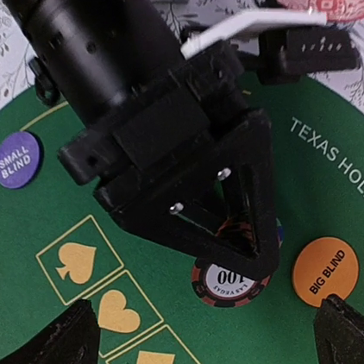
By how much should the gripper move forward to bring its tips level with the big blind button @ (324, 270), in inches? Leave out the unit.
2.7
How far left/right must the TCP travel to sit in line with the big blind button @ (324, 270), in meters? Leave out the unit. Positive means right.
0.080
